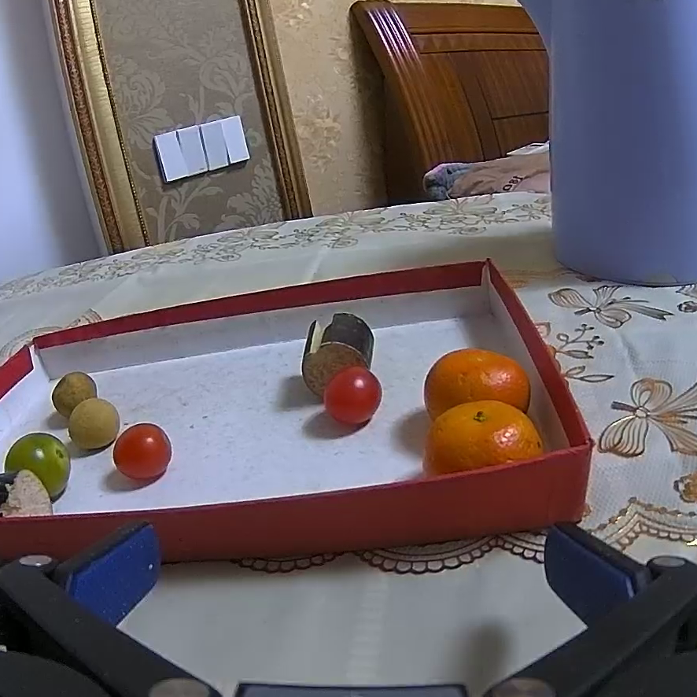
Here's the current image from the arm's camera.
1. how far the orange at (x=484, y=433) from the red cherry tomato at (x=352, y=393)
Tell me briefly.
They're about 3in apart.
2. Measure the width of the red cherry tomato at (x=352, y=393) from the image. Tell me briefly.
Just about 1in.
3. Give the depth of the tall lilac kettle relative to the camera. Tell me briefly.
Its depth is about 13in.
